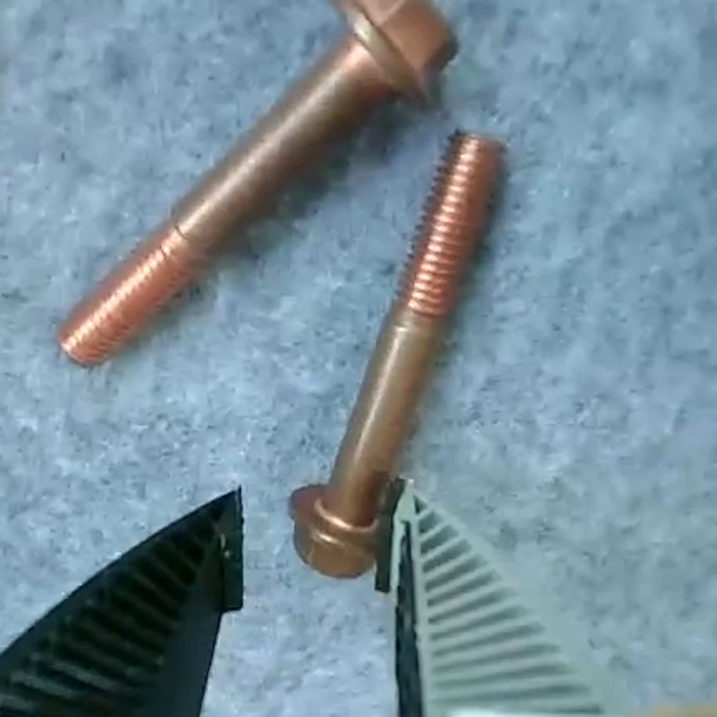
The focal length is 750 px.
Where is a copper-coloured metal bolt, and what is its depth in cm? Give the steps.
Position in the image: (391, 383)
Edge pixels: (319, 571), (468, 133)
Size in the image = sqrt((468 - 319)**2 + (571 - 133)**2) = 463 px
Actual size ~ 7.4 cm
Distance from the camera = focal length * actual size / size in the image = 750 * 7.4 / 463 = 12.0 cm
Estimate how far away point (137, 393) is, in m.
0.129
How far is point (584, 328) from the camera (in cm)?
12.3
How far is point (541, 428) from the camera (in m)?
0.131
